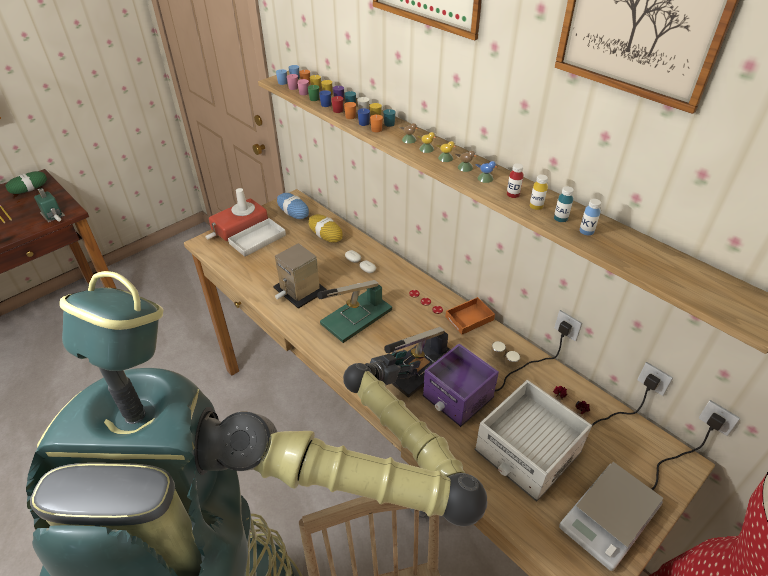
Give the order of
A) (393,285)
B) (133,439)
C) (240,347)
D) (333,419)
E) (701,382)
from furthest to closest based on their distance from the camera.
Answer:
(240,347)
(333,419)
(393,285)
(701,382)
(133,439)

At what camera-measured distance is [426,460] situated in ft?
4.57

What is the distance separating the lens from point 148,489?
1107mm

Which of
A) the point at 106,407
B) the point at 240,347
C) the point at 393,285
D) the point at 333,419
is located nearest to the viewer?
the point at 106,407

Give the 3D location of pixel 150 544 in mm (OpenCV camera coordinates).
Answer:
(-473, 520, 1154)

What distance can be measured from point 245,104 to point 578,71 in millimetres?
1786

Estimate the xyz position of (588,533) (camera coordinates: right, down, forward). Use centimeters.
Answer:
(52.8, 63.4, 147.1)

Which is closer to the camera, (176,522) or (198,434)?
(176,522)

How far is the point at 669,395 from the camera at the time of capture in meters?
1.69

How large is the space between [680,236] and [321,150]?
1.51 meters

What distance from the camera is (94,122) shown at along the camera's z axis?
3.13 m

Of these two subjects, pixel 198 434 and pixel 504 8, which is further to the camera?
pixel 504 8

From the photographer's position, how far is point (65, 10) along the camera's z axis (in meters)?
2.78

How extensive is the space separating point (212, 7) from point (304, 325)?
153.5cm

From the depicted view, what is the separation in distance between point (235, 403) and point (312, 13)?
182.0cm

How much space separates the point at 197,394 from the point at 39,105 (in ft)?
7.91

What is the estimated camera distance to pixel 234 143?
3031 mm

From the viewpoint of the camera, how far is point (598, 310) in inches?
68.22

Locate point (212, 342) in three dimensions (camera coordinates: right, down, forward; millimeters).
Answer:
(-946, 301, 3142)

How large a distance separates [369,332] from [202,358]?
1403 millimetres

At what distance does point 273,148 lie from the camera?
271.9 cm

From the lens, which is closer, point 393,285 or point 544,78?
point 544,78

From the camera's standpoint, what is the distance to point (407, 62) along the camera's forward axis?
182.8 cm
